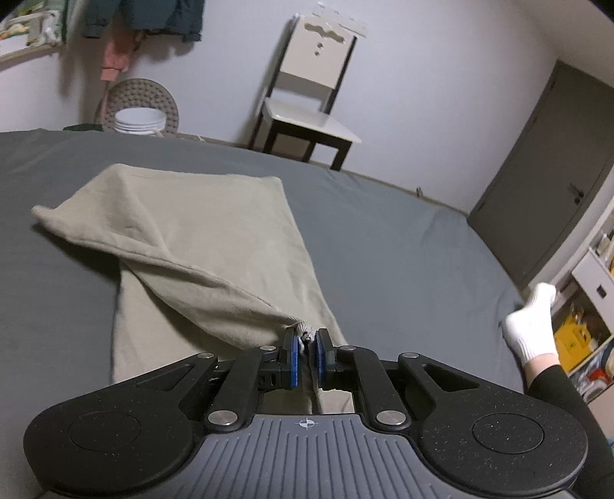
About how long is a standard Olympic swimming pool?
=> A standard Olympic swimming pool is 50 metres long.
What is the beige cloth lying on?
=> The beige cloth is lying on a large dark grey covered surface.
which is deeper the dark door near column 549, row 180 or the white chair near column 312, row 65
=> dark door
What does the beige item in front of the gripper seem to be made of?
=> Soft woven fabric
Which one is closer to the lens, the point near column 403, row 246 or the white bucket near column 140, row 115, in this image?
=> point near column 403, row 246
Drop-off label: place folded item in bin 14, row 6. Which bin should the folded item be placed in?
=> The folded item should be placed in bin 14.
Compute the norm of the vector from the beige garment near column 200, row 230 to the white bucket near column 140, row 115. Measure in centimetres. Just the number.
=> 111.8
From the viewpoint of this shot, is point column 177, row 53 under 200 centimeters away?
=> yes
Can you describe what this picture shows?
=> A black gripper is held over a beige piece of fabric on a grey surface in a room with a chair, a door and some shelves, while a person's foot shows at the right.
